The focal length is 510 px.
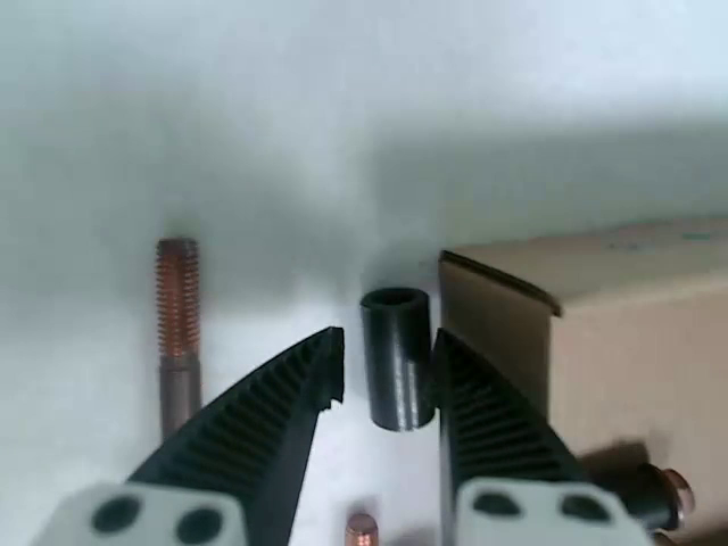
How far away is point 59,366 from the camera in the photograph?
118mm

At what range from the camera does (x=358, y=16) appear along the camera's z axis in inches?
4.79

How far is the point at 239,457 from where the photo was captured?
90 millimetres

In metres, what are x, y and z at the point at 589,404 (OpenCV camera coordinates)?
(0.069, 0.042, 0.165)

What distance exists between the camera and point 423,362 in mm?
126

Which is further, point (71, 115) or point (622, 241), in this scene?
point (622, 241)

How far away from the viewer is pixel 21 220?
0.359ft

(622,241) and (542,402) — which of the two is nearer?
(542,402)

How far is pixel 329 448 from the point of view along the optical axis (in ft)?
0.467

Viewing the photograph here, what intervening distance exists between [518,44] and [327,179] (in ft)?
0.203

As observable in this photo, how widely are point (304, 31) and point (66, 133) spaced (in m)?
0.056

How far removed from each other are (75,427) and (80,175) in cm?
5.9

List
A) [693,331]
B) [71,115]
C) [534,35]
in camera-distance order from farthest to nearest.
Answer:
[693,331] → [534,35] → [71,115]

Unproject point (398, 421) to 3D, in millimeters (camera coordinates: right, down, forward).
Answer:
(6, 37, 128)

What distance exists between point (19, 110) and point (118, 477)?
87 millimetres

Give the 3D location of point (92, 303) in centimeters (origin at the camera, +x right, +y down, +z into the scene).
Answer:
(-6.4, 0.7, 11.7)

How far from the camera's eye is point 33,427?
11.8cm

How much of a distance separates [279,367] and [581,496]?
2.58 inches

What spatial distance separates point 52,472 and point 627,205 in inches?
6.72

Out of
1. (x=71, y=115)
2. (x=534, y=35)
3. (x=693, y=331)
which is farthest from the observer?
(x=693, y=331)

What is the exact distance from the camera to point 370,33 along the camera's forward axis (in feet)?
0.404

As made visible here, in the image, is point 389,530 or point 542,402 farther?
point 389,530

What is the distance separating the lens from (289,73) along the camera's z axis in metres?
0.120
